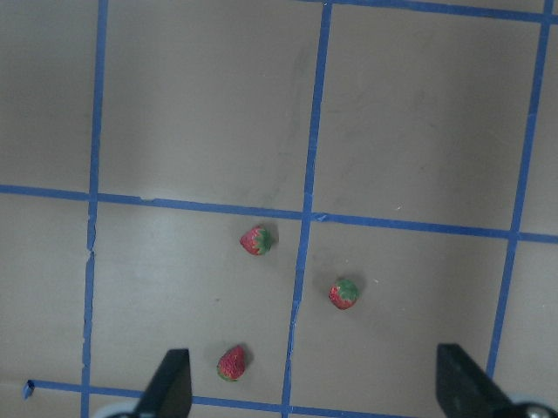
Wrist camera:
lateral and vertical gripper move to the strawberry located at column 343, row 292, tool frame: right: 5.4 cm / down: 6.0 cm
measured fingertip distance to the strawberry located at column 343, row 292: 28.8 cm
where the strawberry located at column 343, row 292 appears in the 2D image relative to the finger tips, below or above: above
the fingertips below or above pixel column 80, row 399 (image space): above
